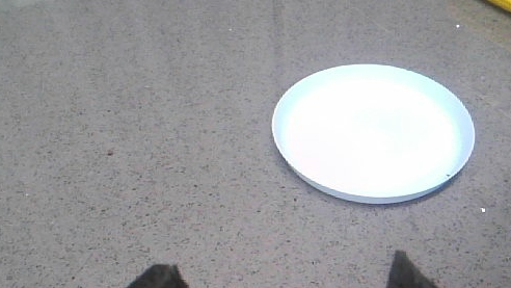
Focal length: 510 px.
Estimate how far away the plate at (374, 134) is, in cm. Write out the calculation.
True size ≈ 17.9 cm
Edge pixels: (273, 134), (474, 134)
Apparent size = 474 − 273 = 201 px
Depth = focal length × true size / apparent size = 510 × 17.9 / 201 = 45.4 cm
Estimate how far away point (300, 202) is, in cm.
42.7
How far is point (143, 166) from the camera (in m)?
0.463
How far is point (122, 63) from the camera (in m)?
0.577
